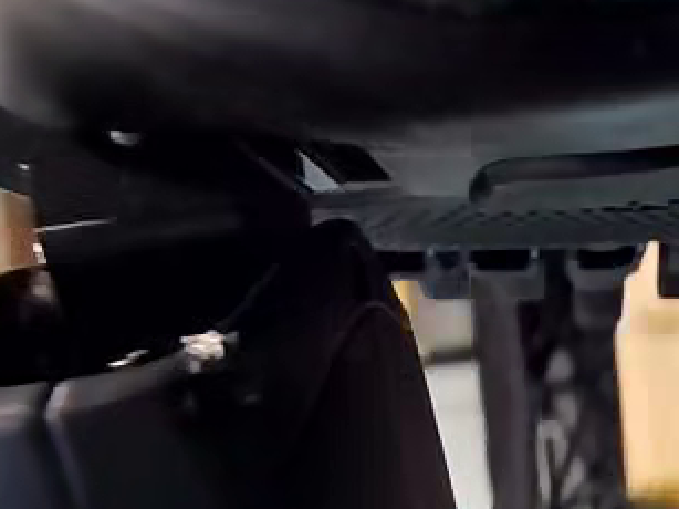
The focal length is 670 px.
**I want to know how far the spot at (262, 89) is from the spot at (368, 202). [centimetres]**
Close to 2.1 cm.

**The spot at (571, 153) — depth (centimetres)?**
Approximately 6.1 cm.

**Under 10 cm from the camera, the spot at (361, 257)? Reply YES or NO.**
YES

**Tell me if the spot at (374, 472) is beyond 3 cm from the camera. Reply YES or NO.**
YES

